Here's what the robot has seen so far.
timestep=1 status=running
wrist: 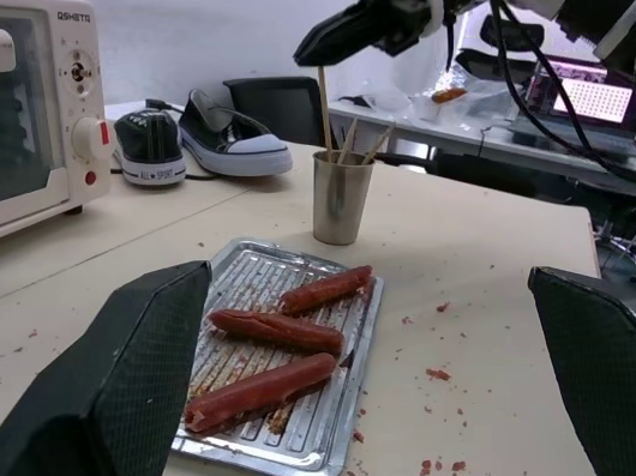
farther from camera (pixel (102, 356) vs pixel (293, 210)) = pixel (293, 210)
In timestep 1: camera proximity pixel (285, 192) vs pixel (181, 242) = pixel (181, 242)
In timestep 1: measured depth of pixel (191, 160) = 71.1 centimeters
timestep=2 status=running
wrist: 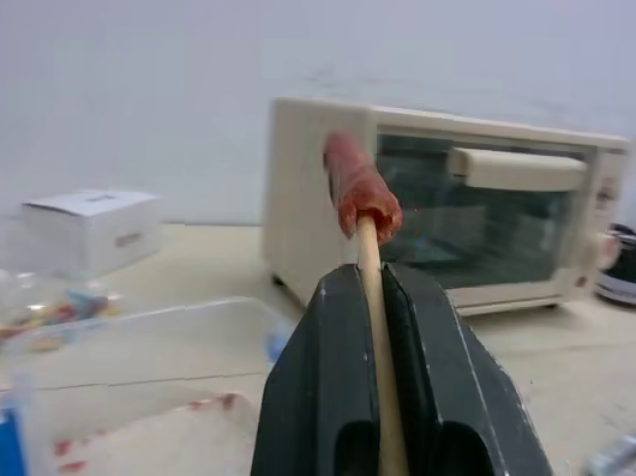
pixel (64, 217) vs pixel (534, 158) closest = pixel (534, 158)
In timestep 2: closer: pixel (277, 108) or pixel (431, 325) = pixel (431, 325)
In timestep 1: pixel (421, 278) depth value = 43.4 centimeters
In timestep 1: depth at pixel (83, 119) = 43.6 centimeters
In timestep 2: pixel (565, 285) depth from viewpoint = 47.6 centimeters
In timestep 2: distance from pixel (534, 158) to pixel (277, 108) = 23.0 centimeters
